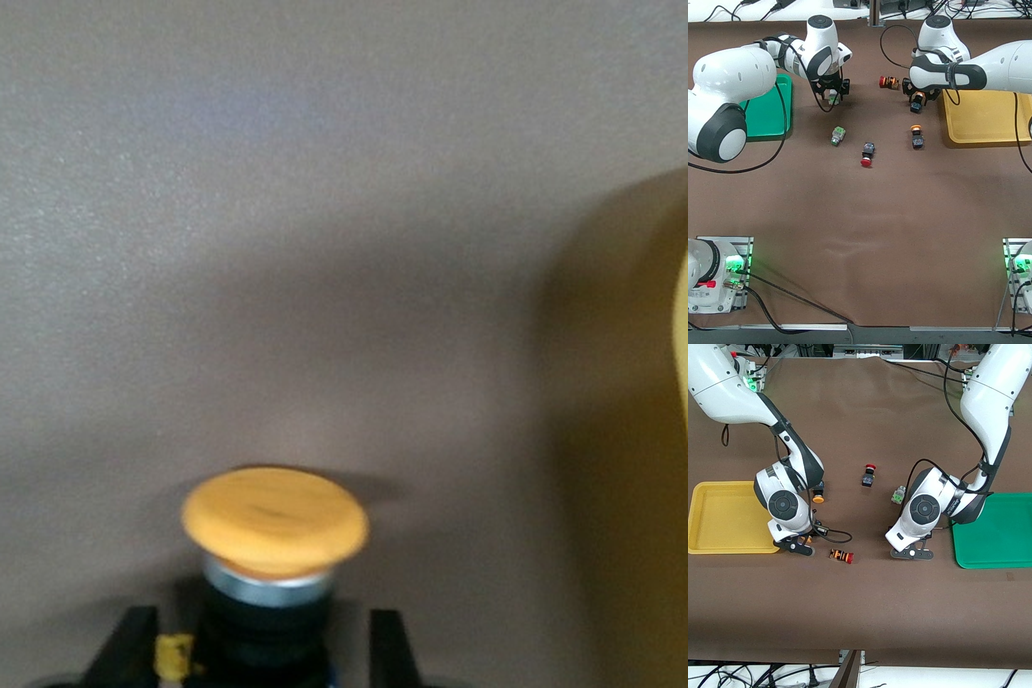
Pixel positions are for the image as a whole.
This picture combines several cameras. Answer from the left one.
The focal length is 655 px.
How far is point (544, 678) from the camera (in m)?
0.167
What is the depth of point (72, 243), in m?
0.141
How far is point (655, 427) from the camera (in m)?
0.151
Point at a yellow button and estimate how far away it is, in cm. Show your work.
Pixel: (272, 540)
Opposite edges: (183, 523), (368, 523)
Apparent span = 368 - 183 = 185 px
Actual span ≈ 3.8 cm
Depth = focal length × actual span / apparent span = 655 × 3.8 / 185 = 13.5 cm
